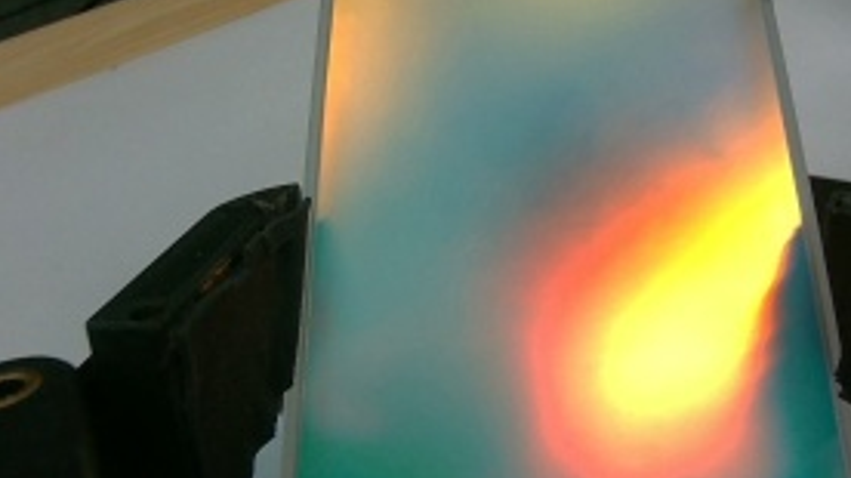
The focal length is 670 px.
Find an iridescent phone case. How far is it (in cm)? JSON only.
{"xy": [575, 417], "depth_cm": 8.2}
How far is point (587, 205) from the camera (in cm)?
8.7
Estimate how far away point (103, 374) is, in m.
0.065
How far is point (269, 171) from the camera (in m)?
0.296
